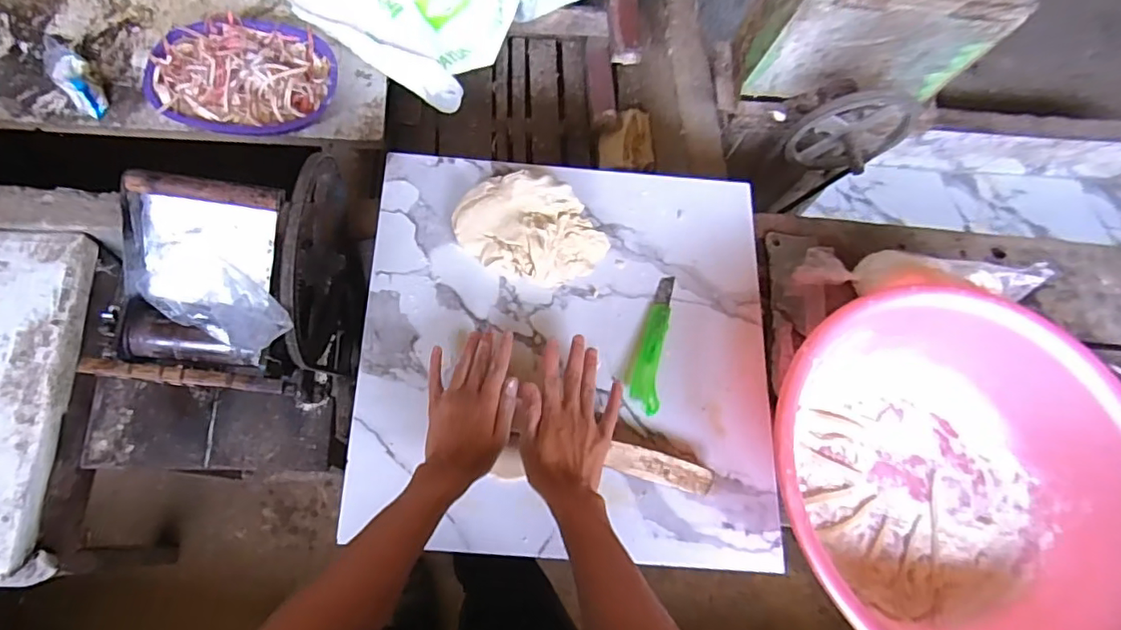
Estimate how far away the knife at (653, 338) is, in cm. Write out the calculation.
Edge pixels: (662, 277), (646, 417)
Real size across the view: about 17.3 cm
Size in pixels = sqrt((662 - 646)^2 + (417 - 277)^2) = 141 px
Focal length: about 570 px
Distance = focal length * real size / size in pixels = 570 * 17.3 / 141 = 69.9 cm
